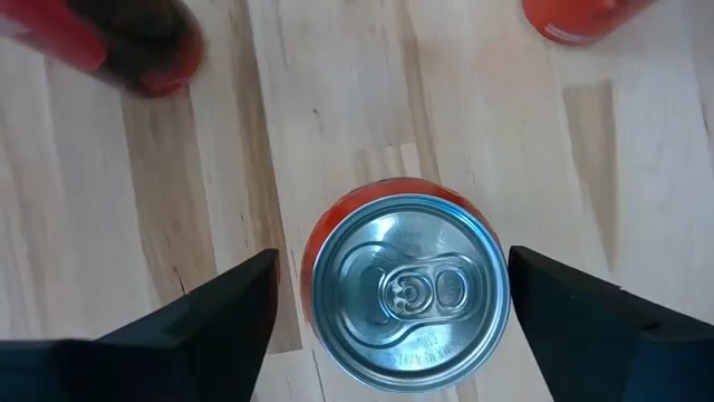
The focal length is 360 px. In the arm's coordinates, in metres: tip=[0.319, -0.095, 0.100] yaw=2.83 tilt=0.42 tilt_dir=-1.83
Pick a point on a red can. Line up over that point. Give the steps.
Red can: at (407, 292)
Going straight down, the gripper lands at: (392, 267)
Offset right in the picture ≈ 0.004 m
Offset up in the picture ≈ -0.005 m
Picture right, in the arm's axes = (cos(yaw), sin(yaw)) = (cos(2.83), sin(2.83)) = (-0.952, 0.307)
Picture up, in the arm's axes = (-sin(yaw), cos(yaw)) = (-0.307, -0.952)
Move = offset right × picture right + offset up × picture up = 0.004 × (-0.952, 0.307) + (-0.005) × (-0.307, -0.952) = (-0.002, 0.006) m
Goal = tip + move = (0.319, -0.095) + (-0.002, 0.006) = (0.317, -0.089) m
Length of the move = √((-0.002)² + 0.006²) = 0.006 m
Lined up already (within 0.02 m)? 0.006 < 0.02, so yes
